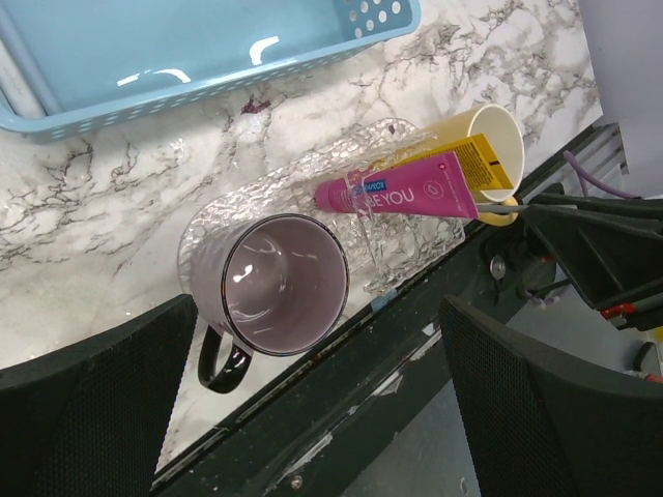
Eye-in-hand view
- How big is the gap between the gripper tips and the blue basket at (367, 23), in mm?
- 299 mm.
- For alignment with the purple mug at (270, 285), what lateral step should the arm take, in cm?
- 4.5 cm left.
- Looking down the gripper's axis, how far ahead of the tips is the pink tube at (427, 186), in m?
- 0.118 m.
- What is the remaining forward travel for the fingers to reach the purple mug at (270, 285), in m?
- 0.111 m.
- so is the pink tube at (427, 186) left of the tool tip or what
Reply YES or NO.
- NO.
